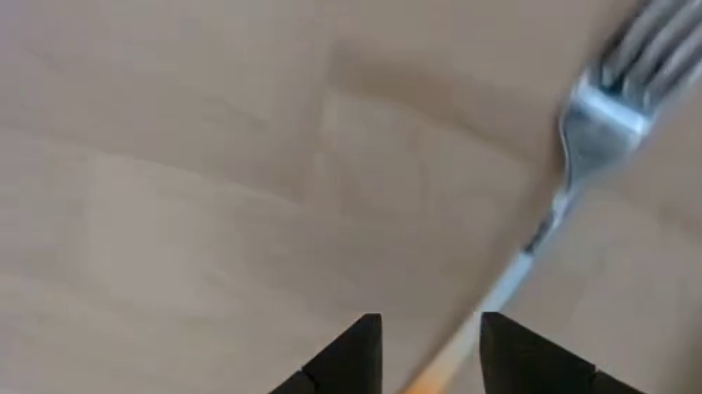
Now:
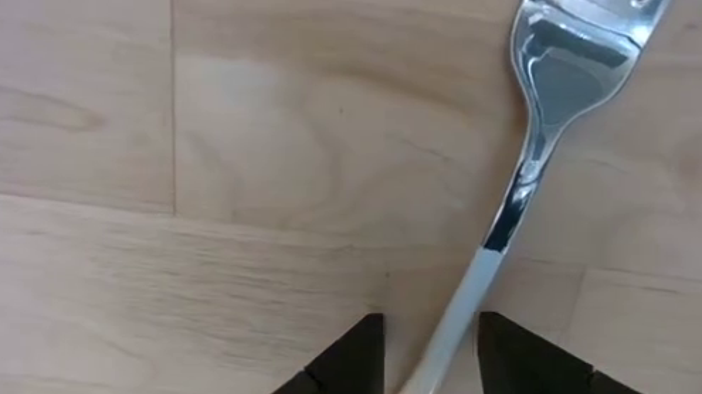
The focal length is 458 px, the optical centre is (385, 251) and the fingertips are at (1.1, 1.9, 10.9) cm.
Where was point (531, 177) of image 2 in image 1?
[560, 209]
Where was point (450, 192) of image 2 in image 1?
[503, 210]
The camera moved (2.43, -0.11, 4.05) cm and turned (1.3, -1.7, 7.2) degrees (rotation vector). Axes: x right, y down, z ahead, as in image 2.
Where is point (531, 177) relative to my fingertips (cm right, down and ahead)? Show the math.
Same point in image 1: (560, 209)
Lens distortion: small
Without the rotation = (560, 209) rotated by (-1.3, 1.7, -7.2) degrees = (569, 196)
Parallax in x = 569 − 531 = 38 px
Pixels from centre = 569 − 385 = 184 px
Depth = (focal length × move right − pixels from centre × move ahead) / parallax = (458 × 2.43 − 184 × 4.05) / 38 = (1112.94 − 745.2) / 38 = 367.74 / 38 = 9.7 cm
Right of the camera = (x − centre x) × depth / focal length = (531 − 385) × 9.7 / 458 = 3.1 cm
Down from the camera = (y − centre y) × depth / focal length = (177 − 251) × 9.7 / 458 = -1.6 cm
Offset = (right, down, depth) − fingertips = (3.1, -1.6, 9.7) − (1.1, 1.9, 10.9) = (2.0, -3.5, -1.2) cm
If I closed now, would that point be between the fingertips? no
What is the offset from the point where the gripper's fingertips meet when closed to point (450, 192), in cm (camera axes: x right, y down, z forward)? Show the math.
Same point in image 1: (503, 210)
Lens distortion: small
Without the rotation = (503, 210) rotated by (-1.3, 1.7, -7.2) degrees = (512, 205)
Parallax in x = 512 − 450 = 62 px
Pixels from centre = 512 − 385 = 127 px
Depth = (focal length × move right − pixels from centre × move ahead) / parallax = (458 × 2.43 − 127 × 4.05) / 62 = (1112.94 − 514.35) / 62 = 598.59 / 62 = 9.7 cm
Right of the camera = (x − centre x) × depth / focal length = (450 − 385) × 9.7 / 458 = 1.4 cm
Down from the camera = (y − centre y) × depth / focal length = (192 − 251) × 9.7 / 458 = -1.2 cm
Offset = (right, down, depth) − fingertips = (1.4, -1.2, 9.7) − (1.1, 1.9, 10.9) = (0.3, -3.1, -1.2) cm
If I closed now, would that point be between the fingertips? no
